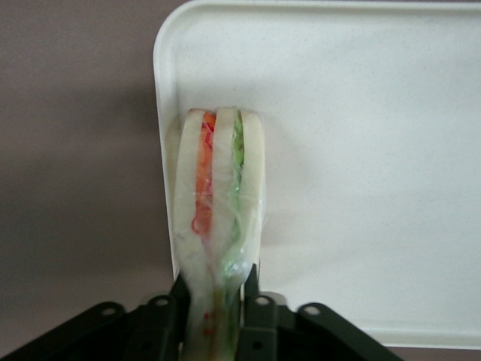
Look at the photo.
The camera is 19.9 cm above the work surface.
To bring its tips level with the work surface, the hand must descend 7.0 cm.
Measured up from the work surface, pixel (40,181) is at 0.0 cm.
